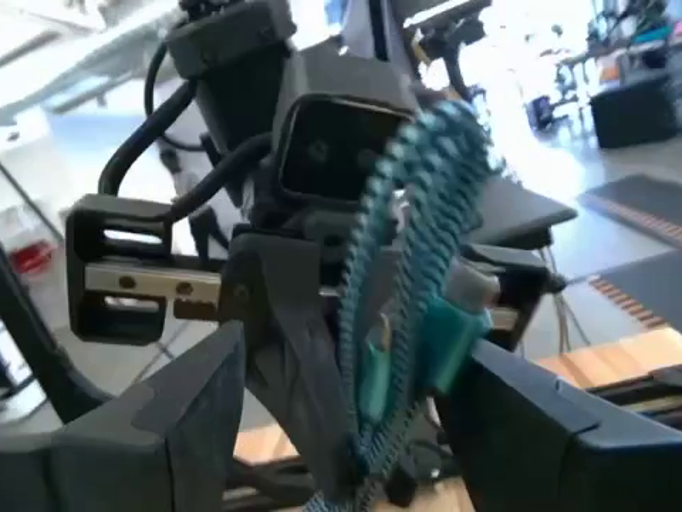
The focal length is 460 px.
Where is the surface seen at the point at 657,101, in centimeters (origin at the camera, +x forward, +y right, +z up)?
(413.5, 265.9, 130.6)

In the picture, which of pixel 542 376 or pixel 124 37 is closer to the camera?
pixel 542 376

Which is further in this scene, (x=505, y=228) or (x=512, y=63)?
(x=512, y=63)

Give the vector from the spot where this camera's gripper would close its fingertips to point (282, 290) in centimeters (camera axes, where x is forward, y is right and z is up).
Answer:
(3.3, -1.9, 0.8)

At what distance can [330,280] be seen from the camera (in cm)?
17.5

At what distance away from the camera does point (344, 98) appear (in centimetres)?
16.1

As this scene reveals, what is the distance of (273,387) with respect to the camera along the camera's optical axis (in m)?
0.14

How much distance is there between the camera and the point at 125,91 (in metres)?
4.61

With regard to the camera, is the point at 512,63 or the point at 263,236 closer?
the point at 263,236

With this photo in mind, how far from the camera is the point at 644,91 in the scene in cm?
414.7

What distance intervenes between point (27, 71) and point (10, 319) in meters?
4.60

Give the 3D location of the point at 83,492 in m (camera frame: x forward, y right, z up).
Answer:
(0.036, -0.022, -0.020)

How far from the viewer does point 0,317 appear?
1.674 feet

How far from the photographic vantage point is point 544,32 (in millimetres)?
4462

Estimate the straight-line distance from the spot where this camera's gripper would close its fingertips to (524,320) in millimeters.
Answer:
119

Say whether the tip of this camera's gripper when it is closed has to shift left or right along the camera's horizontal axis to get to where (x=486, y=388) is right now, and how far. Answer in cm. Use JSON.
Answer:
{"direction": "right", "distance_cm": 2.5}

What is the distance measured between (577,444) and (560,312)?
1.34 m

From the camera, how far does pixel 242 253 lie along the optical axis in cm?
14.9

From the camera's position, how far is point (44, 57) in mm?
3990

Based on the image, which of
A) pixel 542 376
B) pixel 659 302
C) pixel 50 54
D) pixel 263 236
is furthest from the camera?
pixel 50 54

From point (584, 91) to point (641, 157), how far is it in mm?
908

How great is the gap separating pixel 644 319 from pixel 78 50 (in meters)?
4.76

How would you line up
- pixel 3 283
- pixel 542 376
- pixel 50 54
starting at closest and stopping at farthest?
pixel 542 376 → pixel 3 283 → pixel 50 54

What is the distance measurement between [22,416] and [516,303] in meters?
4.31

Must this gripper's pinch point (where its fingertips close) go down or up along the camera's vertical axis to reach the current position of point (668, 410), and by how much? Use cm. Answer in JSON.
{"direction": "down", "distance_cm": 14.6}

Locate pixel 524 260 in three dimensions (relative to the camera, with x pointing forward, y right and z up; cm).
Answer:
(19.7, 7.5, -0.2)
